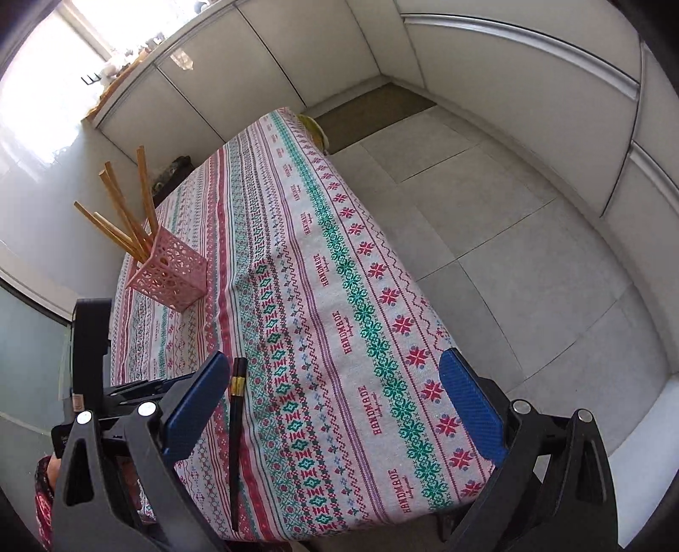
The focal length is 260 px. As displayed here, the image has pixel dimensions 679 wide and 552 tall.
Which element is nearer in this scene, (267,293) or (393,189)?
(267,293)

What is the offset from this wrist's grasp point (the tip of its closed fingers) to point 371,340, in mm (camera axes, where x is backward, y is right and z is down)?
(-80, 29, 12)

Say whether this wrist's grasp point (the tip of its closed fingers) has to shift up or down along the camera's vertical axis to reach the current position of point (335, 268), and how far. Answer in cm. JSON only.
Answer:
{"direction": "up", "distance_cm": 4.8}

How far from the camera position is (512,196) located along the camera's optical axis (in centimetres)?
53.6

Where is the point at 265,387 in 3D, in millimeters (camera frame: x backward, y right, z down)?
(-233, -68, 103)

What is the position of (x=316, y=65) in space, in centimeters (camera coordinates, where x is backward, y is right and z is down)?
(-87.7, -8.2, -96.7)

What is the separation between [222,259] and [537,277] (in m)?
0.61

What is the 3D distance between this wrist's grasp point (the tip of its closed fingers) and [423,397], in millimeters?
91

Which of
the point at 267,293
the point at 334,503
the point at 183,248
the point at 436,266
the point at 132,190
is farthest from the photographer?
the point at 132,190

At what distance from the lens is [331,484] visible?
0.17m

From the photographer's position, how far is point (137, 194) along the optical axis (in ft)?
2.91

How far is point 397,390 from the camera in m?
0.18

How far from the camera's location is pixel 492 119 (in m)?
0.54

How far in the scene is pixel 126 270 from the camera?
55.2cm

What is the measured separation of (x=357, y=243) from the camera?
10.28 inches

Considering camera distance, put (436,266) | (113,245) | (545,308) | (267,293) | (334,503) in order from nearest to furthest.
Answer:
(334,503) → (267,293) → (545,308) → (436,266) → (113,245)

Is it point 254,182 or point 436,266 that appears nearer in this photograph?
point 254,182

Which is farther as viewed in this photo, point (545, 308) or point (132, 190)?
point (132, 190)

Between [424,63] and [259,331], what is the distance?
3.132 ft

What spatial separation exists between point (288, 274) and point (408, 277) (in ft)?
0.43

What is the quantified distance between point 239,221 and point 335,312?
24.4cm

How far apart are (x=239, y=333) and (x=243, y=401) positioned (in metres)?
0.08

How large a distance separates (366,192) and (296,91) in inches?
27.32

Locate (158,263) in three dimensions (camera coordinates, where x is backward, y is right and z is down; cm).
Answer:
(-27.4, -22.2, -2.2)

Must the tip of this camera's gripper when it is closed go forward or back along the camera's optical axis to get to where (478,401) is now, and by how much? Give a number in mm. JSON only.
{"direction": "back", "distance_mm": 56}

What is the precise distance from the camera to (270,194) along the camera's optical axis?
0.38 meters

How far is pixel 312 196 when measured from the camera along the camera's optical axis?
33.0 cm
